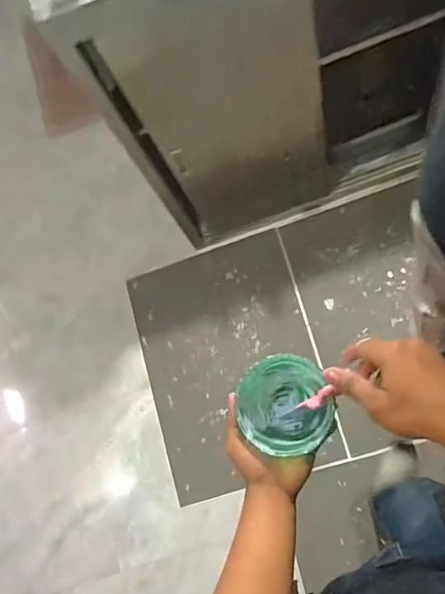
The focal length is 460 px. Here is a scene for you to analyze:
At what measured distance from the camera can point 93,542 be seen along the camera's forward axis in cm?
150.3

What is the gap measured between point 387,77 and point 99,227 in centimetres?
116.4

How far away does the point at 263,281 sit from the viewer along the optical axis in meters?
1.644

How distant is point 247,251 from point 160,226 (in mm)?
371

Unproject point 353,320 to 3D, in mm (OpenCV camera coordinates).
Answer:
(447, 87, 1522)

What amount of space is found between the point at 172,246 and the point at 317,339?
62.6cm

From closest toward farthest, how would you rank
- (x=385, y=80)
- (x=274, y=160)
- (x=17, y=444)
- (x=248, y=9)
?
1. (x=248, y=9)
2. (x=385, y=80)
3. (x=274, y=160)
4. (x=17, y=444)

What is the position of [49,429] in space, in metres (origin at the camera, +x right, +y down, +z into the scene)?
(-0.606, 0.488, 1.683)

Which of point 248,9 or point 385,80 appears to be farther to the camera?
point 385,80

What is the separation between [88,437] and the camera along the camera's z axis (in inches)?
64.67

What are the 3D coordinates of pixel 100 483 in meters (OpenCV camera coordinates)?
(-0.421, 0.657, 1.578)

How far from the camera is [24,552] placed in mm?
1547

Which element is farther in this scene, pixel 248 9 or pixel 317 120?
pixel 317 120

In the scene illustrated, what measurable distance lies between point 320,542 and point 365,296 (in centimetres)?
82.3

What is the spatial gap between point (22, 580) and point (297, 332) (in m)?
1.268

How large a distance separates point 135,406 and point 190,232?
61.6 centimetres

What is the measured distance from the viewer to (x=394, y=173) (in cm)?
147.9

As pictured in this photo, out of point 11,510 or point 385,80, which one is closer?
point 385,80

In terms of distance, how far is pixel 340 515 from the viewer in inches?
51.12

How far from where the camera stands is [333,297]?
5.112ft

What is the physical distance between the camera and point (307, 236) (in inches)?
64.75

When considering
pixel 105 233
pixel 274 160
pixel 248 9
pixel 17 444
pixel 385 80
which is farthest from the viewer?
pixel 105 233

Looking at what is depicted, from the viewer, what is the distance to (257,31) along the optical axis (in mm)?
1248
